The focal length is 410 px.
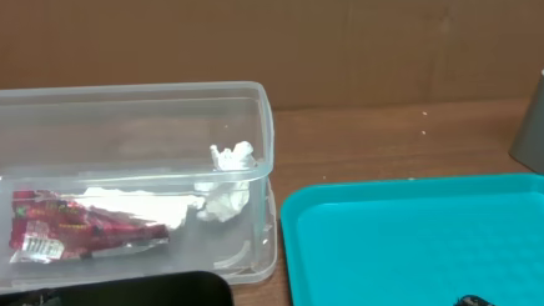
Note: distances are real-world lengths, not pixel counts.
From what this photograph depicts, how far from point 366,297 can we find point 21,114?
1.252ft

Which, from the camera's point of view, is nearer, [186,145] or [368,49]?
[186,145]

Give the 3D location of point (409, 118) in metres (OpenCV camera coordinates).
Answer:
(0.199, -0.050, 0.595)

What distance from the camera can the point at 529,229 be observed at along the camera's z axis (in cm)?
37.0

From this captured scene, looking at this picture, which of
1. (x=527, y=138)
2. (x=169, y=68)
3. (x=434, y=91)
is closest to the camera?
(x=527, y=138)

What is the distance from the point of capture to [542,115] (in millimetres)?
452

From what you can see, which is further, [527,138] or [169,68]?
[169,68]

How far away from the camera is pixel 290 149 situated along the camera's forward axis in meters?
0.514

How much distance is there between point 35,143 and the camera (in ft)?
1.420

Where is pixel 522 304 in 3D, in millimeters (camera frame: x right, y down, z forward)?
(183, 110, 295)

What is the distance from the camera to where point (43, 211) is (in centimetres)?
27.5

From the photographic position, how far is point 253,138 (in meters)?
0.420

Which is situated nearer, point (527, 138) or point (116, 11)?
point (527, 138)

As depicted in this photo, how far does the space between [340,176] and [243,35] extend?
249mm

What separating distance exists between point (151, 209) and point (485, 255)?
27.5 centimetres

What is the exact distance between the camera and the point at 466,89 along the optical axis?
0.646 m

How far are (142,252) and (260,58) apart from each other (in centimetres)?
36.0

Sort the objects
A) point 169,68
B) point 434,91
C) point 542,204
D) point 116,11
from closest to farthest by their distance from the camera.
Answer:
point 542,204 → point 116,11 → point 169,68 → point 434,91

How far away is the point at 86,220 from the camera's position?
0.939ft

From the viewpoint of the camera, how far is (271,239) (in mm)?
349

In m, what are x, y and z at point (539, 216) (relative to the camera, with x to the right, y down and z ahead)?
(0.254, 0.061, 0.388)

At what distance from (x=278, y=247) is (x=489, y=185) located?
0.762 feet

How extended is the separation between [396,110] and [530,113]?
0.189 m
